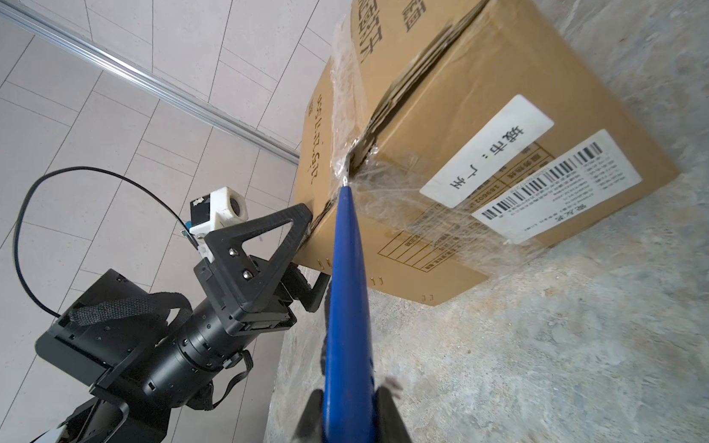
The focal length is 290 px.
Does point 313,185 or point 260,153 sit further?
point 260,153

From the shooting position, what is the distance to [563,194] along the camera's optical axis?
202mm

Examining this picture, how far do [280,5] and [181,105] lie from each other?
1.260ft

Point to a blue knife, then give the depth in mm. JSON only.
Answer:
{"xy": [347, 276], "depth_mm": 99}

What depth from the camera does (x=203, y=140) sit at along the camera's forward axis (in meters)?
0.77

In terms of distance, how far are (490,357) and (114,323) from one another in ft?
1.04

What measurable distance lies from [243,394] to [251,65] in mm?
706

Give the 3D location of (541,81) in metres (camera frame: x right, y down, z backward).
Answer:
(0.091, -0.063, -0.148)

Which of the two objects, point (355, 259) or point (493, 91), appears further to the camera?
point (493, 91)

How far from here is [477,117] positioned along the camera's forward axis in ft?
0.53

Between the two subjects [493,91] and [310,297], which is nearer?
[493,91]

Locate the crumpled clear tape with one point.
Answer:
[344,111]

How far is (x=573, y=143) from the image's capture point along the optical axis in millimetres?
172

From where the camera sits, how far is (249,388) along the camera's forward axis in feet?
2.12

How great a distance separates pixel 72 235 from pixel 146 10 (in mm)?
454

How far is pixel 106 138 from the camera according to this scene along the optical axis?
0.66 meters

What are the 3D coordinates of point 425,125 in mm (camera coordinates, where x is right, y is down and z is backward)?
(39, -49, -163)

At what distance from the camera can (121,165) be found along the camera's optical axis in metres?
0.66

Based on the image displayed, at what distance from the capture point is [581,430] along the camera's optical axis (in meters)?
0.19
